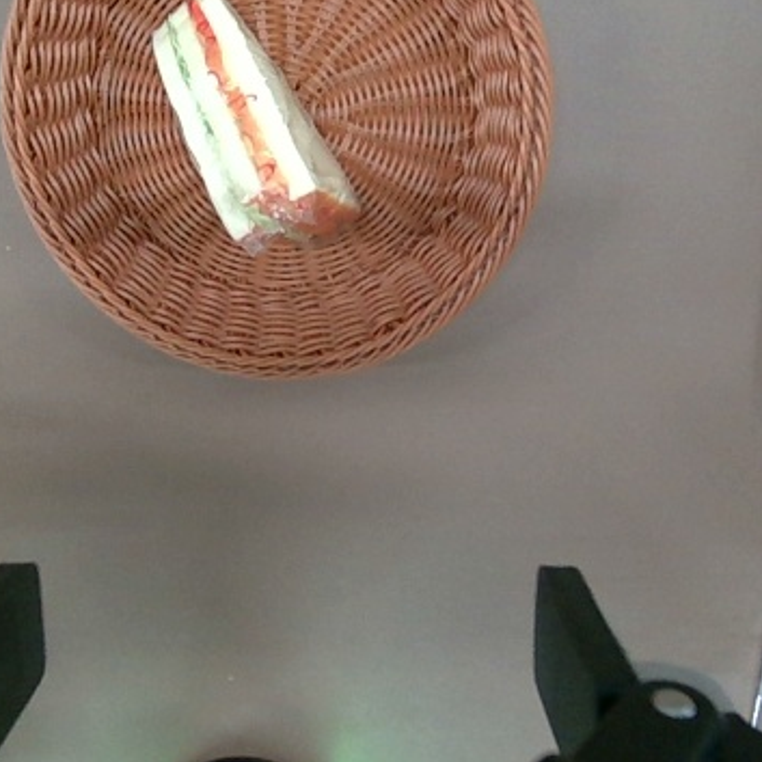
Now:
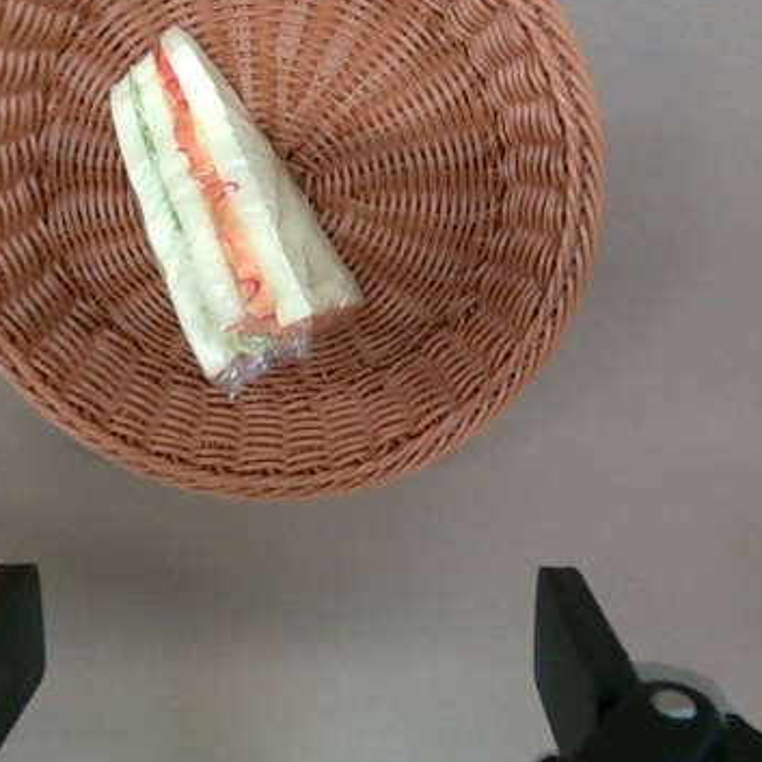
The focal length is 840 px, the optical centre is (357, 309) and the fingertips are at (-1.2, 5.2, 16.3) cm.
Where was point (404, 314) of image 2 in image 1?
[395, 223]
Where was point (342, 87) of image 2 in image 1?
[339, 28]
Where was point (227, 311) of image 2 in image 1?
[249, 188]
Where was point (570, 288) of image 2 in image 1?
[529, 188]
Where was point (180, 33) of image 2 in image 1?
out of view
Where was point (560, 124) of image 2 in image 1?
[515, 50]
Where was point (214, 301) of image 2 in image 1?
[239, 181]
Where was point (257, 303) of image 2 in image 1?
[272, 182]
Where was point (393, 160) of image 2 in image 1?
[383, 89]
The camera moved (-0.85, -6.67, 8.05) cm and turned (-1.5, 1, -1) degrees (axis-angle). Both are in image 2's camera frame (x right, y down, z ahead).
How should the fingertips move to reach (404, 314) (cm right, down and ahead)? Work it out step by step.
Same point in image 1: (395, 223)
Lens distortion: small
Corrected for the turn = (395, 223) rotated by (1.5, -1, 1) degrees = (382, 201)
Disparity in y = 201 - 314 = -113 px
Pixels from centre = 201 - 309 = -108 px
Depth = (focal length × move down - pixels from centre × move ahead) / disparity = (840 × (-6.67) - (-108) × 8.05) / (-113) = (-5602.8 - (-869.4)) / (-113) = -4733.4 / (-113) = 41.9 cm
Right of the camera = (x - centre x) × depth / focal length = (404 - 357) × 41.9 / 840 = 2.3 cm
Down from the camera = (y - centre y) × depth / focal length = (314 - 309) × 41.9 / 840 = 0.2 cm
Offset = (right, down, depth) - fingertips = (2.3, 0.2, 41.9) - (-1.2, 5.2, 16.3) = (3.5, -5.0, 25.6) cm
Would the fingertips close on that exact spot? no
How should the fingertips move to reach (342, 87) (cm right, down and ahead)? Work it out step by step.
Same point in image 1: (339, 28)
Lens distortion: small
Corrected for the turn = (339, 28) rotated by (1.5, -1, 1) degrees = (329, 3)
Disparity in y = 3 - 87 = -84 px
Pixels from centre = 3 - 309 = -306 px
Depth = (focal length × move down - pixels from centre × move ahead) / disparity = (840 × (-6.67) - (-306) × 8.05) / (-84) = (-5602.8 - (-2463.3)) / (-84) = -3139.5 / (-84) = 37.4 cm
Right of the camera = (x - centre x) × depth / focal length = (342 - 357) × 37.4 / 840 = -0.7 cm
Down from the camera = (y - centre y) × depth / focal length = (87 - 309) × 37.4 / 840 = -9.9 cm
Offset = (right, down, depth) - fingertips = (-0.7, -9.9, 37.4) - (-1.2, 5.2, 16.3) = (0.5, -15.1, 21.1) cm
Would the fingertips close on that exact spot? no
